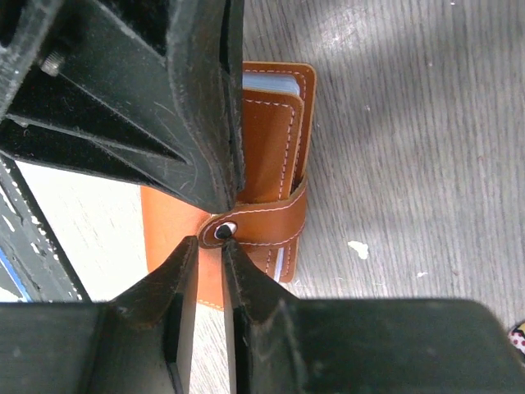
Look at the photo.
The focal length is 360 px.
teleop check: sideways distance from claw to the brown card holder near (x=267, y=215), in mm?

right 22

